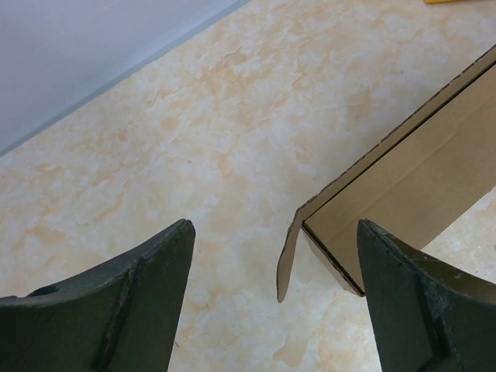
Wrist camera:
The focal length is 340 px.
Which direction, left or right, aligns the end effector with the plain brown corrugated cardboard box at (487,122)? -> I'd say right.
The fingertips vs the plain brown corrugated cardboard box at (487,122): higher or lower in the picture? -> The fingertips are lower in the picture.
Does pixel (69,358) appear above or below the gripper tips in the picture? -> In the picture, pixel (69,358) is below the gripper tips.
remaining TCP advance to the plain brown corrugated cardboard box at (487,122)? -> 0.092 m from the fingertips.
